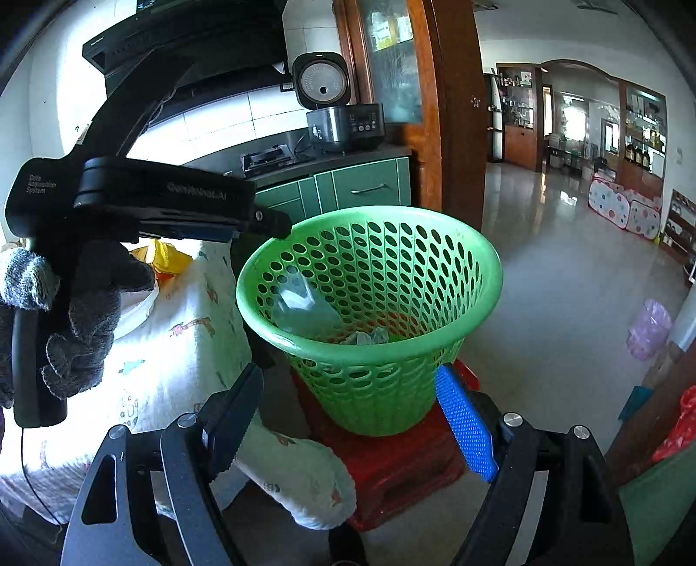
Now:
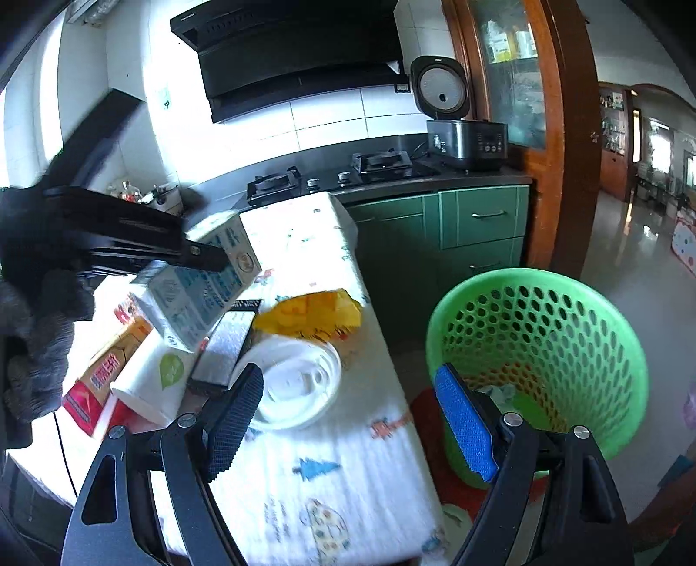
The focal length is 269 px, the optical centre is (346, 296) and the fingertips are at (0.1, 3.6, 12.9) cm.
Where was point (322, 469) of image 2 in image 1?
[134, 366]
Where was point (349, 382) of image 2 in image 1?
[167, 306]
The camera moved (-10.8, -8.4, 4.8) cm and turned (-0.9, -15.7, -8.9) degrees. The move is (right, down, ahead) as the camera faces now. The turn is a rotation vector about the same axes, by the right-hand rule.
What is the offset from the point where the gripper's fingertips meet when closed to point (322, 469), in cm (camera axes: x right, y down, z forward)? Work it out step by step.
In image 1: (134, 366)
Lens distortion: too large to triangulate
Depth by eye ≈ 14.8 cm
Right of the camera ≈ -1.6 cm
Down from the camera ≈ 11.3 cm
From the fingertips = (right, down, depth) - fingertips = (-1.6, 11.3, 14.8) - (0.1, 3.6, 12.9) = (-1.7, 7.7, 1.9) cm
Would closing now pinch that exact spot? no
